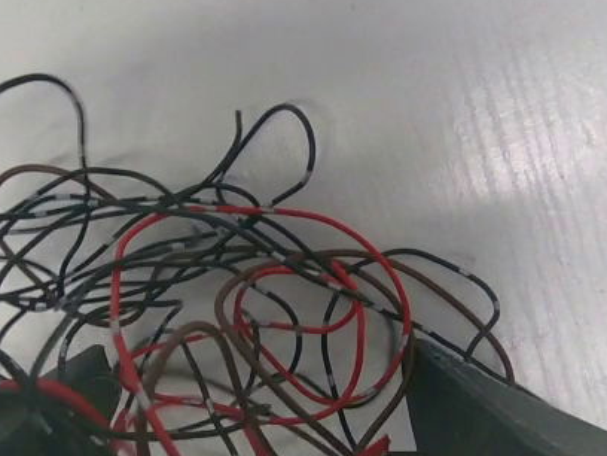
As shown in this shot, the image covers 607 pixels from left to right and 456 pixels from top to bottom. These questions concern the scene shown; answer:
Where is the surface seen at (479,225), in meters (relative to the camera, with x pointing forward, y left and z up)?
(0.156, -0.046, 0.001)

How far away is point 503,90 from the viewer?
0.153m

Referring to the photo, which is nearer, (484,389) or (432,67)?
(484,389)

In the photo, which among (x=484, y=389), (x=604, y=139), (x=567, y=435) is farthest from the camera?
(x=604, y=139)

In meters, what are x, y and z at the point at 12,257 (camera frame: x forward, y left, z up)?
(0.164, 0.087, -0.008)

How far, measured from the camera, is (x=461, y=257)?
0.514 ft

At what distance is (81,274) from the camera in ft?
0.539

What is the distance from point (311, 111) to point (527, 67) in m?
0.054

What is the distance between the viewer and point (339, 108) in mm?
155

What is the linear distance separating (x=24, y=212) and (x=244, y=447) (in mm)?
96

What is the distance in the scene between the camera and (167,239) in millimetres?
160

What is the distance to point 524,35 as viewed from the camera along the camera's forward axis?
0.495ft

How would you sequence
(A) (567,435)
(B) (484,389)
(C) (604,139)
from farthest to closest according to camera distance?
(C) (604,139)
(B) (484,389)
(A) (567,435)

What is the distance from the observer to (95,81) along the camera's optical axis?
0.161 metres

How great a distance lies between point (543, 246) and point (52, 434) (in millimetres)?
127

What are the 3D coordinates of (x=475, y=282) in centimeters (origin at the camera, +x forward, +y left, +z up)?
(15.7, -4.5, -1.4)

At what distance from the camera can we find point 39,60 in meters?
0.162

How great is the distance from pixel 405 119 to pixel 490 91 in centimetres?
2.2

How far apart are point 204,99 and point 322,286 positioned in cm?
6.0

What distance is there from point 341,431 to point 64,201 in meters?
0.104

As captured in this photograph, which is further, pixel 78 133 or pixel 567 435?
pixel 78 133

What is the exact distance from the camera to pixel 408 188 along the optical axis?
0.512ft
